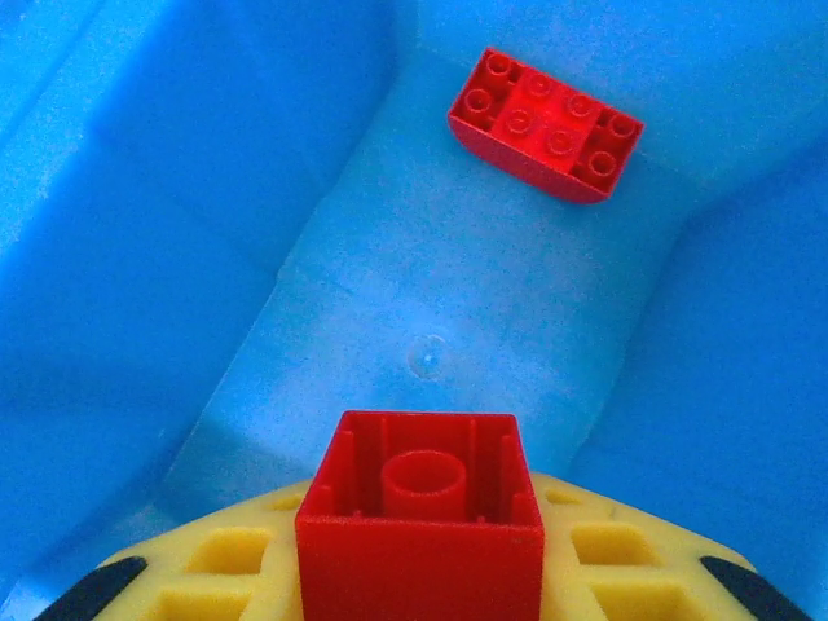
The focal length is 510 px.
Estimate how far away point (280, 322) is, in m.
0.19
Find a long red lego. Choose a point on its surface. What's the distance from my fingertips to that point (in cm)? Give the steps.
Where the fingertips would meet: at (421, 502), depth ≈ 9.3 cm
Long red lego: at (545, 132), depth ≈ 17.6 cm
Ahead = object depth − fingertip depth = 17.6 − 9.3 = 8.3 cm
Right of the fingertips ≈ 4.4 cm
Down from the fingertips ≈ -9.8 cm
Total distance = √(ahead² + right² + down²) = √(8.3² + 4.4² + (-9.8)²) = 13.6 cm
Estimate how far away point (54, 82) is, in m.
0.08
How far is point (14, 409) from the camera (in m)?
0.10
